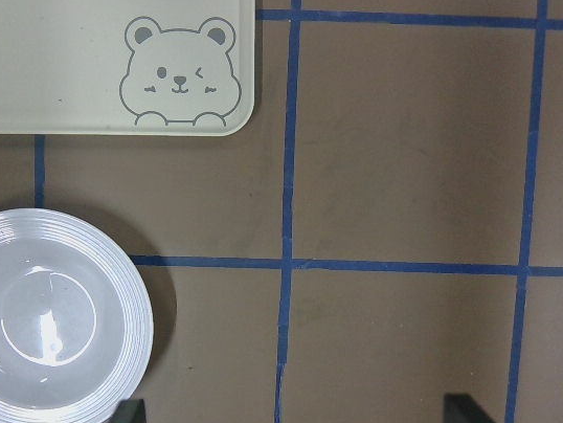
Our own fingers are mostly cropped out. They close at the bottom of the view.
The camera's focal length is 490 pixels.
### Estimate how far the plate at 36,320 sits to the left or right of the gripper tips.
left: 0.232 metres

### Left or right: where is the tray at 21,56 relative to the jaws?
left

### By how much should the gripper move forward to bring its tips level with the plate at 36,320?
~0.321 metres

### Give the along-axis distance from the fingertip plane to the tray at 21,56.
~0.325 metres

